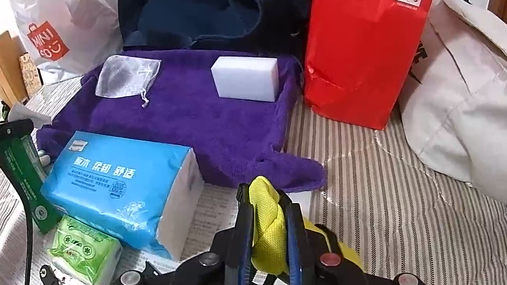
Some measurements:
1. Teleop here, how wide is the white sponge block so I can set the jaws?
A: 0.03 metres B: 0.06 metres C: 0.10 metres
B
